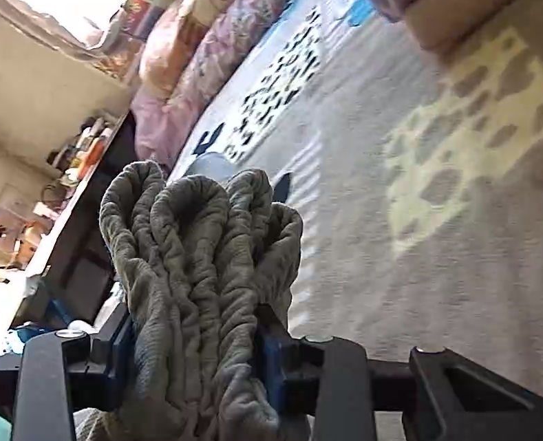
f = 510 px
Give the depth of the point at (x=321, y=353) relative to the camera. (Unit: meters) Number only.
0.10
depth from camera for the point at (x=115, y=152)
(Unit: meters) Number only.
2.14
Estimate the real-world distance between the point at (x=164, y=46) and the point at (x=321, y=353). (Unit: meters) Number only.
1.50
